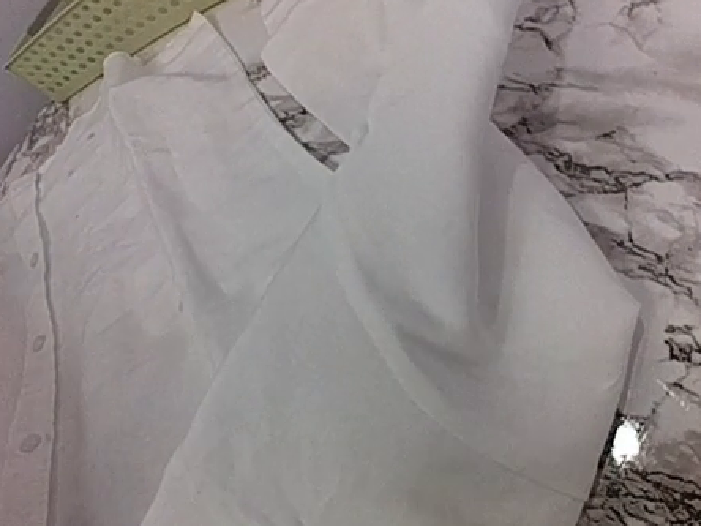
The point at (436, 62) is at a depth of 17 cm.
The straight-line distance between the point at (212, 302) and the point at (600, 402) is 16 cm.
The vector from the point at (22, 506) to the point at (166, 439) has a length of 13 cm.
The 3D distance between the point at (588, 52) and the point at (436, 62) comes to 8 cm.
The camera is separated from the point at (22, 506) by 24 cm.
The camera is separated from the point at (166, 439) by 20 cm.
Of the point at (531, 420) and the point at (588, 52), the one nearer the lens is the point at (531, 420).
Depth-wise, of the point at (212, 302) and the point at (600, 402), the nearer is the point at (600, 402).
